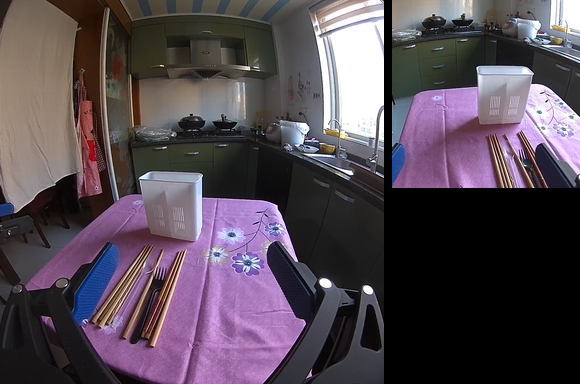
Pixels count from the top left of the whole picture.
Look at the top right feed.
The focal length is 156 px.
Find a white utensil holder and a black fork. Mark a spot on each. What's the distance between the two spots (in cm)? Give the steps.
White utensil holder: pixel (505, 94), depth ≈ 40.0 cm
Black fork: pixel (532, 175), depth ≈ 29.6 cm
Gap across the image ≈ 18.5 cm
Depth gap = 40.0 - 29.6 = 10.4 cm
Straight-line distance = √(gap across the image² + depth gap²) = √(18.5² + 10.4²) = 21.2 cm
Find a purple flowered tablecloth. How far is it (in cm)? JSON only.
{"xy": [446, 164], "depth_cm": 33.5}
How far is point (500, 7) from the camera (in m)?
2.113
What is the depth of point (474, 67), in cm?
208.5
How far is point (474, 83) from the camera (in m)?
2.217
